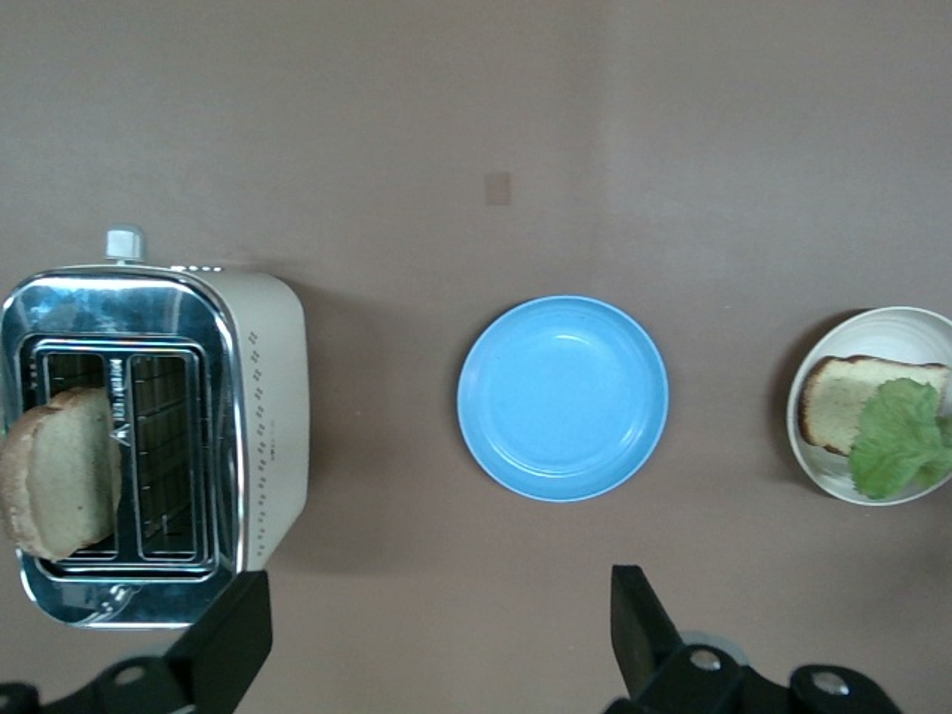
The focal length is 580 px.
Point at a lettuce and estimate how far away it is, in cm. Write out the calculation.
Position in the image: (903, 442)
Edge pixels: (900, 378), (900, 490)
Size in the image = 490 − 378 = 112 px
True size ≈ 10.2 cm
Distance from the camera = focal length × true size / size in the image = 580 × 10.2 / 112 = 52.8 cm
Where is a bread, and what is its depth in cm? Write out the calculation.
Position in the image: (61, 452)
Edge pixels: (60, 393), (60, 558)
Size in the image = 558 − 393 = 165 px
True size ≈ 10.3 cm
Distance from the camera = focal length × true size / size in the image = 580 × 10.3 / 165 = 36.2 cm
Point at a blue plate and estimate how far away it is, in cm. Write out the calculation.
Position in the image: (563, 380)
Edge pixels: (458, 398), (667, 398)
Size in the image = 667 − 458 = 209 px
True size ≈ 19.8 cm
Distance from the camera = focal length × true size / size in the image = 580 × 19.8 / 209 = 54.9 cm
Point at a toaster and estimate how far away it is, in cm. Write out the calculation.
Position in the image: (197, 350)
Edge pixels: (154, 267), (154, 626)
Size in the image = 626 − 267 = 359 px
True size ≈ 24.7 cm
Distance from the camera = focal length × true size / size in the image = 580 × 24.7 / 359 = 39.9 cm
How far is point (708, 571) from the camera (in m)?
0.597
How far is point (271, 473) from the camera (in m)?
0.435
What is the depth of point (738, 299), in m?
0.556
